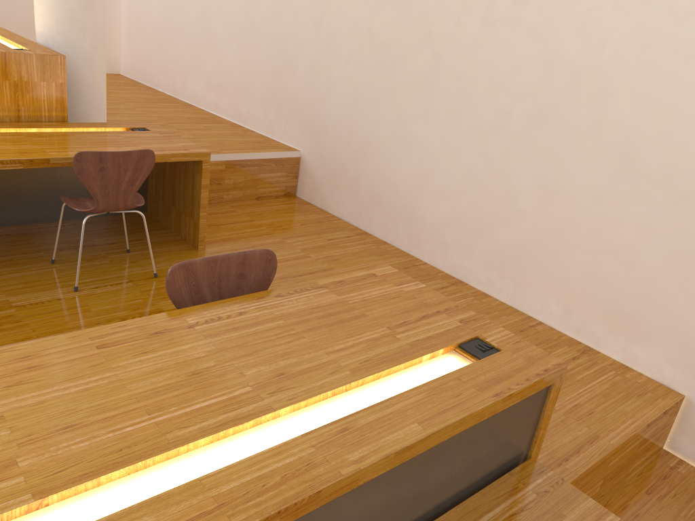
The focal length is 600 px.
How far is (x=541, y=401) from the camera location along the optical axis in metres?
1.74

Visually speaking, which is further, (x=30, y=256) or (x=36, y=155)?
(x=30, y=256)

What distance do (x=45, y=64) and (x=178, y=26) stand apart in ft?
9.53

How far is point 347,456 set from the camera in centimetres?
124

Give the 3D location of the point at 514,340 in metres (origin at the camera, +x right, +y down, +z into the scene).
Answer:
(0.51, 0.24, 1.82)

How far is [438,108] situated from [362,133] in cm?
71

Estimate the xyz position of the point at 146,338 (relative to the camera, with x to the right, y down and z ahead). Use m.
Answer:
(-0.51, 0.20, 1.54)

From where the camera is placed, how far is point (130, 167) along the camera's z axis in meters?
2.89

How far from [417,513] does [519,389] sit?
0.41m

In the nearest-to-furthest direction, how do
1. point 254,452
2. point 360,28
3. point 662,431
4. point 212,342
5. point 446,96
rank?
point 254,452
point 212,342
point 662,431
point 446,96
point 360,28

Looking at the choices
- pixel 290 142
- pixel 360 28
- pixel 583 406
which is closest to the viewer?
pixel 583 406

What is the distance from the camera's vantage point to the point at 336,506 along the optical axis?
123 centimetres

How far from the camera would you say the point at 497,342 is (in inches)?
70.4

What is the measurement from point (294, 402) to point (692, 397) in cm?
231

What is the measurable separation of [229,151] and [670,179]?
2.93 meters

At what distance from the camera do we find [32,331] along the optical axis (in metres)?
2.58

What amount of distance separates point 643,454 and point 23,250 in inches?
130

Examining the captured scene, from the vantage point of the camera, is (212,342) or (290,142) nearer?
(212,342)

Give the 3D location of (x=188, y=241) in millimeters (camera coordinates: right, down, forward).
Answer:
(-980, -119, 3705)

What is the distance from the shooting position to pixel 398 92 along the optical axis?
3956 millimetres

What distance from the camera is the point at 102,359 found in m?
1.43

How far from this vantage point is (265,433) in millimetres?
1298
